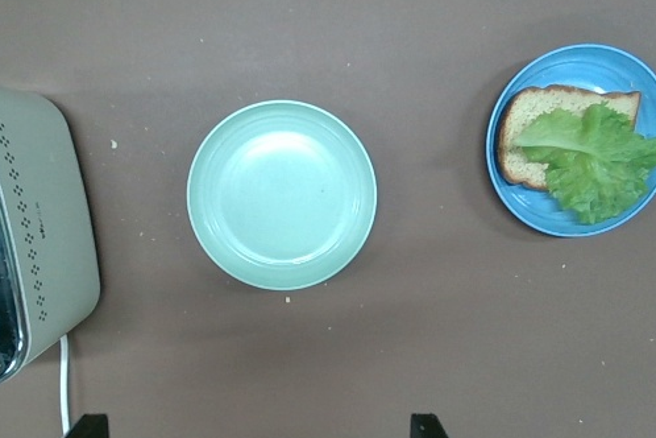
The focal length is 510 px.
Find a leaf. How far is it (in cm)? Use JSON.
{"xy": [601, 162], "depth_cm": 51.0}
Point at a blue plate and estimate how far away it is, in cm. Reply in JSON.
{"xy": [598, 67], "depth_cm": 53.4}
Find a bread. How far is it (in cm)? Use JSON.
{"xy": [534, 100], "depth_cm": 52.3}
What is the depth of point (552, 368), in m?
0.592
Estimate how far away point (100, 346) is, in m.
0.582
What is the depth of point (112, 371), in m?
0.587
